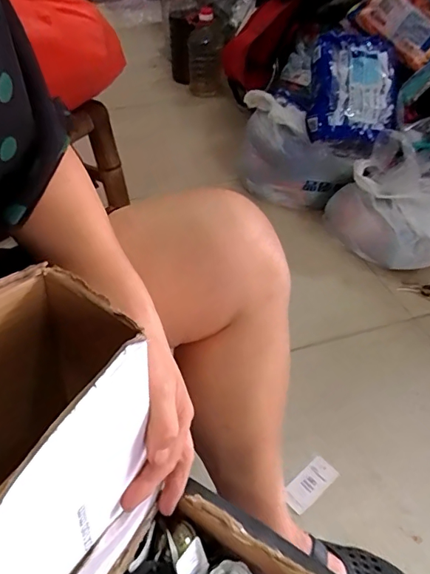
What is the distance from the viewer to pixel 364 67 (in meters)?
0.930

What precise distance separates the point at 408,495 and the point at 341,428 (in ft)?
0.460

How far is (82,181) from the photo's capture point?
1.231 feet

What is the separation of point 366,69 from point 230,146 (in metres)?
0.735

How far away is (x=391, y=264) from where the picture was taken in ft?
3.241

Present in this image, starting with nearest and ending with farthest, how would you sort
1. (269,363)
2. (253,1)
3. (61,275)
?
(61,275) < (269,363) < (253,1)

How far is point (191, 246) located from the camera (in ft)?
1.283

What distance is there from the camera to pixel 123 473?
0.323 meters

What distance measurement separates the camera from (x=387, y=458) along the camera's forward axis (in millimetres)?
705

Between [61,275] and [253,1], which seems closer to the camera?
[61,275]

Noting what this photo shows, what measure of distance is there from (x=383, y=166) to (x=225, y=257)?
0.756 meters

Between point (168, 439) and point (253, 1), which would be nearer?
point (168, 439)

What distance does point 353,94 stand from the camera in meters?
0.944

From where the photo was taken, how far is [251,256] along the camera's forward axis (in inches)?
15.66

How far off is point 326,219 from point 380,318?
0.975 ft

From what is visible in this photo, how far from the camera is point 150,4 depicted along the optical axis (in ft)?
7.063

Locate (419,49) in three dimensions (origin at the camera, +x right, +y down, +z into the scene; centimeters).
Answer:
(41.8, -48.4, 93.9)

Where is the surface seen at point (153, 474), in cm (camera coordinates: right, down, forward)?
(-4.5, 13.8, 33.8)

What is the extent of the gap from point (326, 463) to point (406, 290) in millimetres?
443

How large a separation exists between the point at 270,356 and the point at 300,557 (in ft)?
0.553

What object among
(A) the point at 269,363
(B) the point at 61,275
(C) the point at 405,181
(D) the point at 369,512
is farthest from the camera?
(C) the point at 405,181

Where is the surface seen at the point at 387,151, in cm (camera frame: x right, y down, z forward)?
(37.3, -29.3, 99.2)

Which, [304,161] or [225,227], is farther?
[304,161]
